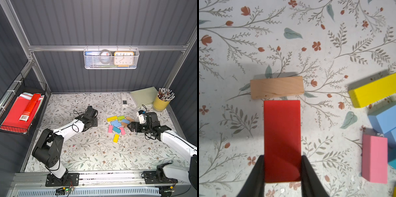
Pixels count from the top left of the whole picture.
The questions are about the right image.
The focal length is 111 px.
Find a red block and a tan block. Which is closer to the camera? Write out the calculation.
Red block: pixel (281, 141), depth ≈ 8.3 cm
Tan block: pixel (277, 87), depth ≈ 15.4 cm
Compare the depths: 8.3 < 15.4
Closer: red block
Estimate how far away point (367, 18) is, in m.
0.21
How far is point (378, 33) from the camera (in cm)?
20.6
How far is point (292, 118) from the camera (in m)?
0.09
